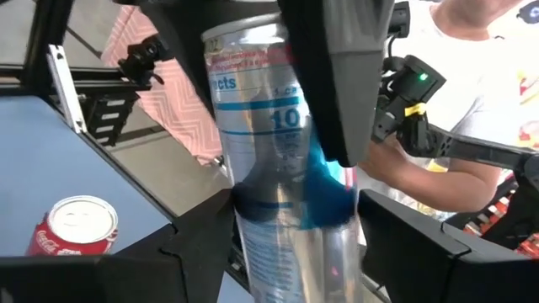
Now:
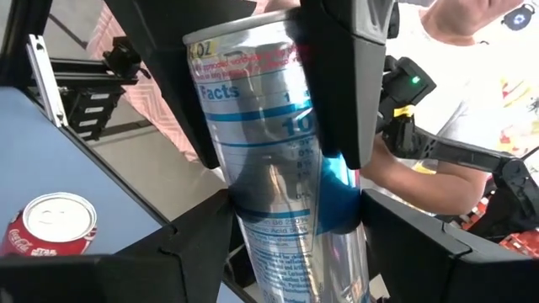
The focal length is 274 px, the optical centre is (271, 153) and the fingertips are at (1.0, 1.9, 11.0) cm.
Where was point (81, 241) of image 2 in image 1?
[103, 243]
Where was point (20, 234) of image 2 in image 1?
[47, 235]
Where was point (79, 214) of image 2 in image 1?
[101, 216]
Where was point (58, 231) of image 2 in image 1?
[82, 233]
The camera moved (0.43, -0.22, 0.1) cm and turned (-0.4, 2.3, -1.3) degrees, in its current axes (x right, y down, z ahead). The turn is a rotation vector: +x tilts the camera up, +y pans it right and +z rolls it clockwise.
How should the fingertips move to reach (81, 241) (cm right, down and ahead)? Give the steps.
In image 1: (103, 243)
Lens distortion: small
Corrected for the turn = (103, 243) rotated by (0.4, -2.3, 1.3) degrees = (86, 239)
Parallax in x = 86 - 81 = 5 px, too small to triangulate
Depth by eye ~ 25.1 cm
Right of the camera ~ -17.7 cm
Down from the camera ~ 8.2 cm
From the fingertips = (right, down, depth) - fingertips = (-17.7, 8.2, 25.1) - (1.0, 1.9, 11.0) = (-18.7, 6.3, 14.1) cm
Is that point where the fingertips would close? no
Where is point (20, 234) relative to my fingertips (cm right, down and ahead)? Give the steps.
In image 1: (47, 235)
Lens distortion: small
Corrected for the turn = (47, 235) rotated by (0.4, -2.3, 1.3) degrees = (27, 230)
Parallax in x = 27 - 20 = 7 px, too small to triangulate
Depth by eye ~ 22.2 cm
Right of the camera ~ -20.7 cm
Down from the camera ~ 6.6 cm
From the fingertips = (right, down, depth) - fingertips = (-20.7, 6.6, 22.2) - (1.0, 1.9, 11.0) = (-21.7, 4.7, 11.2) cm
Is that point where the fingertips would close? no
